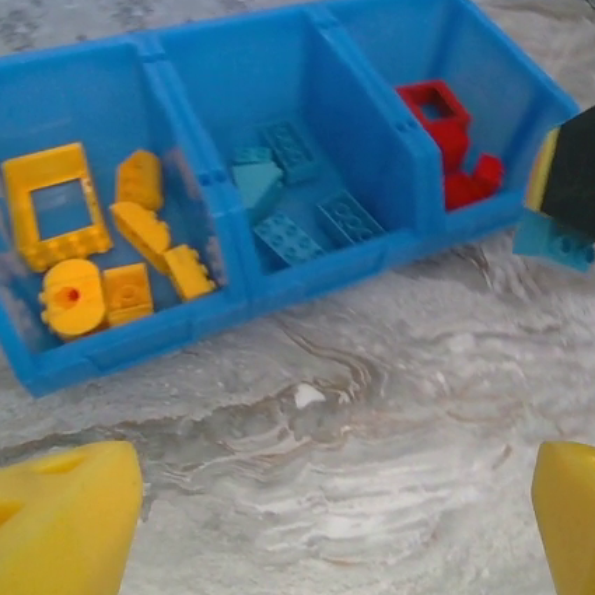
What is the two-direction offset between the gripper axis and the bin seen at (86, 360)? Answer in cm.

It's 15.9cm left and 13.4cm down in the gripper's frame.

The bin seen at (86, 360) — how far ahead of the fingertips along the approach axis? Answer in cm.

Approx. 21.9cm.

